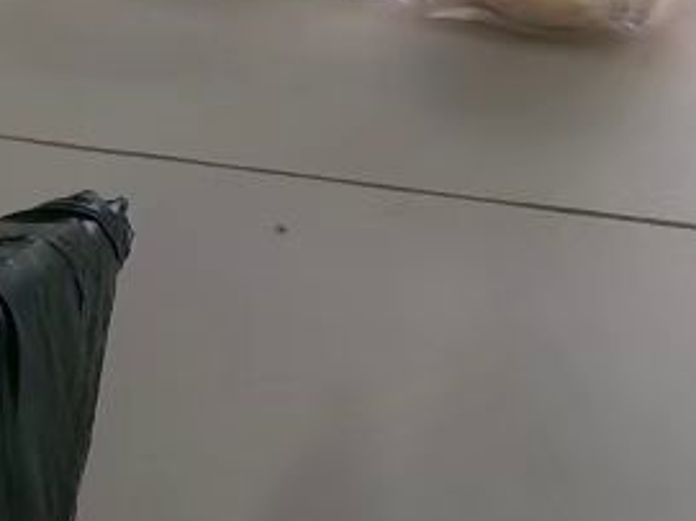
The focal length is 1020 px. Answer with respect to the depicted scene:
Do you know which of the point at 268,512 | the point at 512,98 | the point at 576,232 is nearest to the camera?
the point at 268,512

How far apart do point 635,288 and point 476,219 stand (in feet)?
0.11

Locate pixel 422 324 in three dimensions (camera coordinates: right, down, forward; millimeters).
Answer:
(13, 11, 179)

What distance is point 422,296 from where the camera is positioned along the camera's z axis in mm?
184

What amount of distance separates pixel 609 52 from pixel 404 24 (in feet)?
0.18

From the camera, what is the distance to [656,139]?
227 mm

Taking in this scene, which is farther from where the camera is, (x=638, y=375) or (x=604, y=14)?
(x=604, y=14)

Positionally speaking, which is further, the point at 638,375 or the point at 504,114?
the point at 504,114

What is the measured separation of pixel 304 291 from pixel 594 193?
2.62 inches

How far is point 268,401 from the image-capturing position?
0.16 m

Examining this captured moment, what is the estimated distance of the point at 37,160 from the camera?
22.1cm

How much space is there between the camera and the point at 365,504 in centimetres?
15.0

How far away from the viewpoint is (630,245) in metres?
0.20

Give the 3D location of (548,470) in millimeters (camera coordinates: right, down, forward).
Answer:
(30, 31, 154)

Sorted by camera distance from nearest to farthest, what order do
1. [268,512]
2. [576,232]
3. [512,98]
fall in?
[268,512] < [576,232] < [512,98]

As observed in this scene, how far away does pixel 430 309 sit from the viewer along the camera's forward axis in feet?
0.60

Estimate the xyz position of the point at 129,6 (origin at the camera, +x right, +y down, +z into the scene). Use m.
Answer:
(-0.062, -0.072, 0.281)

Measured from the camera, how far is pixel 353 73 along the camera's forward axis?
0.820 ft

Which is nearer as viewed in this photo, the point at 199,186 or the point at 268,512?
the point at 268,512

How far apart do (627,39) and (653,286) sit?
0.10 metres

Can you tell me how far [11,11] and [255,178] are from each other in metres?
0.11

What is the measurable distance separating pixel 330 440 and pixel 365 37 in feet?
0.45

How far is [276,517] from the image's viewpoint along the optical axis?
0.484 ft
